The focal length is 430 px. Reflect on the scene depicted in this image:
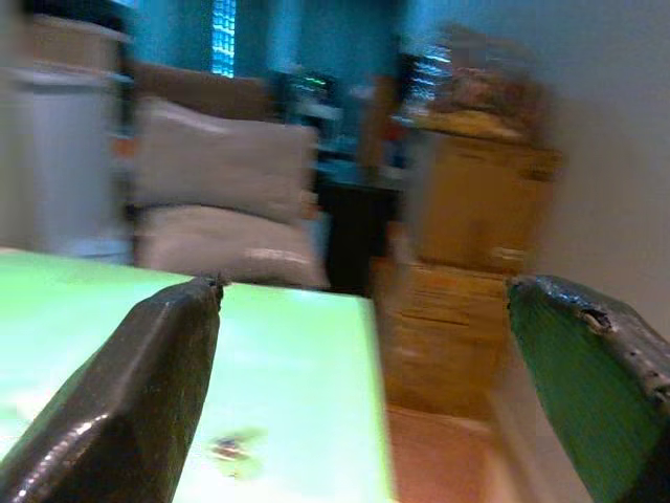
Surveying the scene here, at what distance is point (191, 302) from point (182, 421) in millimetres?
21

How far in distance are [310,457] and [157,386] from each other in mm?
346

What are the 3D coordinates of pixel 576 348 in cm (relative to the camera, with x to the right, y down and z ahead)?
(4.3, 1.8, 7.5)

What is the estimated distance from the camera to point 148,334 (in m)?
0.07

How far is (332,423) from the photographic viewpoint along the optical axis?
411 mm

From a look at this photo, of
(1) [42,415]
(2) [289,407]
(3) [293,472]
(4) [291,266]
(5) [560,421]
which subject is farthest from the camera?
(4) [291,266]

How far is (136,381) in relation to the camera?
61mm

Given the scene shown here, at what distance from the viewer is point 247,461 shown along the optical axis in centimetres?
35.2

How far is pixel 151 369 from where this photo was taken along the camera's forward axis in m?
0.06

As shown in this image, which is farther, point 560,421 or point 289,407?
point 289,407

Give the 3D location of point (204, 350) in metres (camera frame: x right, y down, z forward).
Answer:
(-0.027, 0.022, 0.087)

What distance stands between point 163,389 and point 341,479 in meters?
0.34

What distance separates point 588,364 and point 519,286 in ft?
0.09

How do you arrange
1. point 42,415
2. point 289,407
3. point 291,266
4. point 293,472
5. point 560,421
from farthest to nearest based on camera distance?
point 291,266 > point 289,407 > point 293,472 > point 560,421 > point 42,415

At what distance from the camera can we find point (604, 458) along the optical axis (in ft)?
0.23

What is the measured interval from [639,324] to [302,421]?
38.1 cm

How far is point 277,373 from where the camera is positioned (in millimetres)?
472

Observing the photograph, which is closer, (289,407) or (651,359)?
(651,359)

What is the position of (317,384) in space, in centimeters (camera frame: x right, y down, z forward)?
(-1.9, 15.2, 46.6)

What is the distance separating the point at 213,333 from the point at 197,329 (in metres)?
0.01

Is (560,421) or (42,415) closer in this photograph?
(42,415)

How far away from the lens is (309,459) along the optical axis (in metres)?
0.37

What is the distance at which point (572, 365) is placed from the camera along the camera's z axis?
7.7 centimetres
